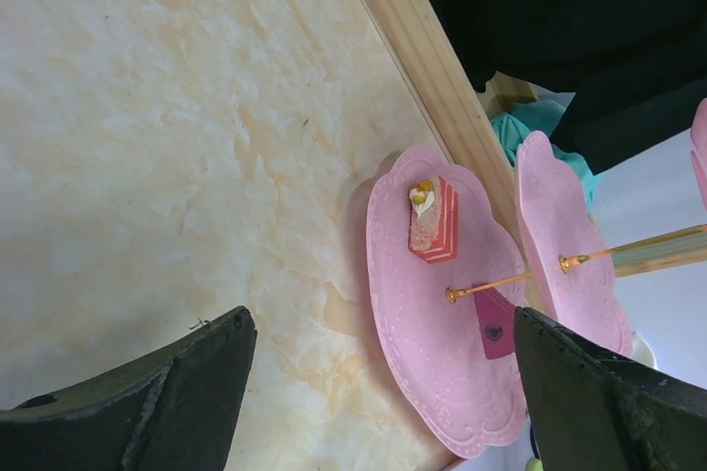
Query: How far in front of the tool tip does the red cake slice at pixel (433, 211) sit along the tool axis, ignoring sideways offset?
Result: 0.169 meters from the fingertips.
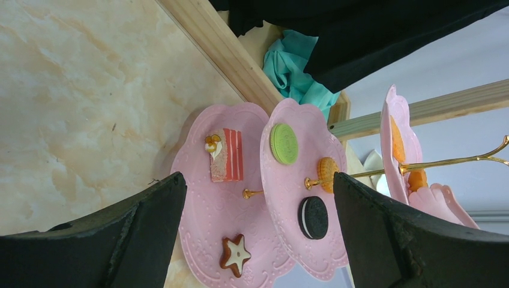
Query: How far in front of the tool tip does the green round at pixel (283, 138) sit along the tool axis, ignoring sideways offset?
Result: 0.100 meters from the fingertips.
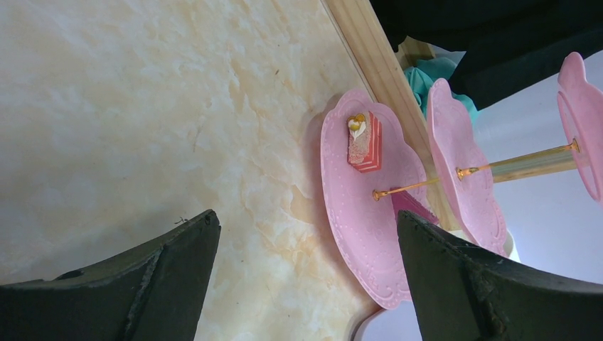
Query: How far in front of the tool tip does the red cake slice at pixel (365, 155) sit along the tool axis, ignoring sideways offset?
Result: 0.150 meters from the fingertips.
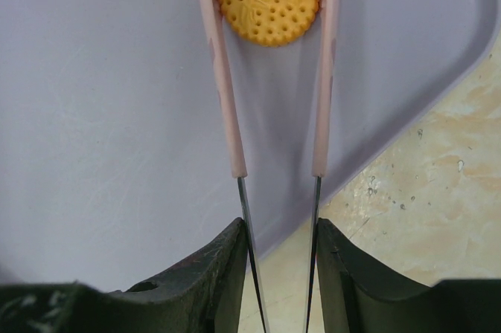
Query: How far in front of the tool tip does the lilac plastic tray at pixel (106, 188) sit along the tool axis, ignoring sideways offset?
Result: 0.032 meters from the fingertips.
